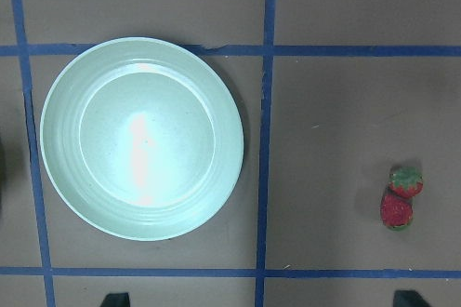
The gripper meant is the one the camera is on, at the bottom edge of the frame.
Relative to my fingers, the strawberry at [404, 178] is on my right.
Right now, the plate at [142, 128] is 31.3 cm from the gripper tips.
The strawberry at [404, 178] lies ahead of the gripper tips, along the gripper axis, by 28.3 cm.
